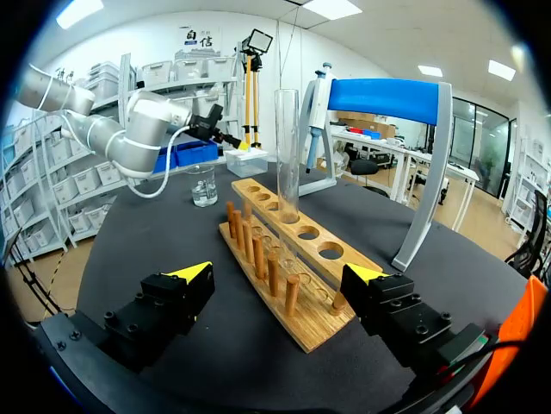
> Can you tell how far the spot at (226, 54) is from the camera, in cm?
171.7 cm.
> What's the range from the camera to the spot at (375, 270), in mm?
About 110 mm from the camera.
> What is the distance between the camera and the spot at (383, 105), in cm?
Roughly 21.8 cm from the viewpoint.
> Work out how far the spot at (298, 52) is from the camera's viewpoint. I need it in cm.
Somewhere near 219.3 cm.
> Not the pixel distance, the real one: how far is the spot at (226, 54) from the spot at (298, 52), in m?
Estimated: 1.210 m.
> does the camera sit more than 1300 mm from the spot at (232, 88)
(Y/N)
Y
